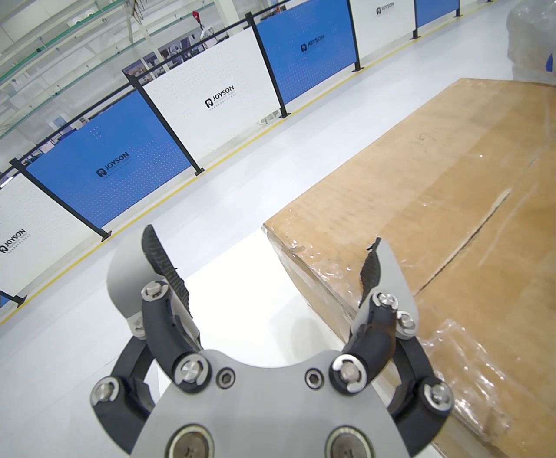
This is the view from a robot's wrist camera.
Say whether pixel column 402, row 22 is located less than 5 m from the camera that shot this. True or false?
True.
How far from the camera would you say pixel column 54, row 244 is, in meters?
The depth of pixel column 54, row 244 is 2.245 m.
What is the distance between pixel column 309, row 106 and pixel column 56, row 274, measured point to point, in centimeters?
The estimated distance from pixel column 56, row 274 to pixel column 309, row 106 is 377.0 cm.
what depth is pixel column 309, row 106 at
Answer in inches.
Pixel column 309, row 106 appears at a camera distance of 105.1 in.
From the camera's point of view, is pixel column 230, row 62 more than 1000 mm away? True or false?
True.
